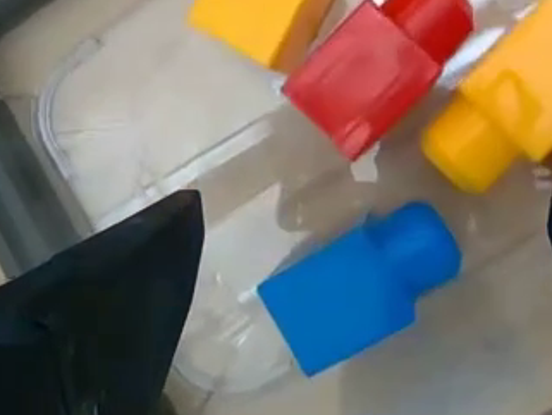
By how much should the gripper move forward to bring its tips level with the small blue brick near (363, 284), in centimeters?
About 4.7 centimeters, forward only.

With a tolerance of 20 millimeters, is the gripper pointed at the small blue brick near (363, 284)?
nope

